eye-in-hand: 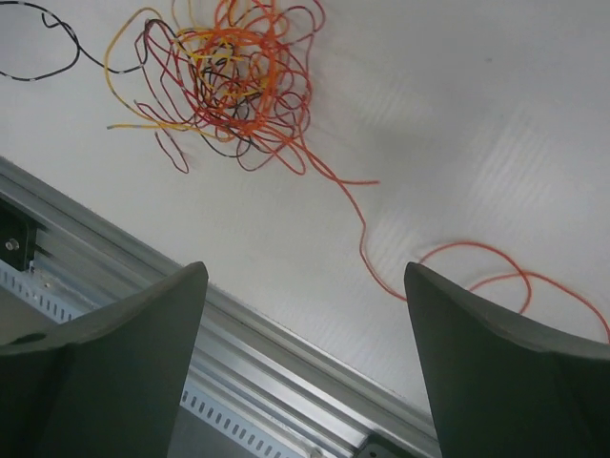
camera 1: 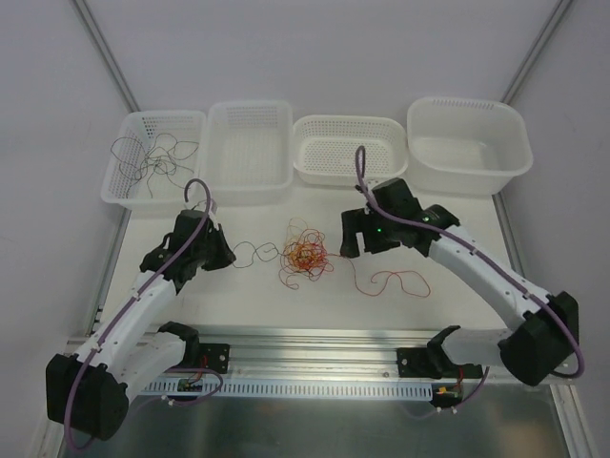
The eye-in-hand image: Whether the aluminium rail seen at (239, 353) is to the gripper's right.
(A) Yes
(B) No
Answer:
B
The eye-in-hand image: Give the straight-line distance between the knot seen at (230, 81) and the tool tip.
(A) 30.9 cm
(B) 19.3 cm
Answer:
B
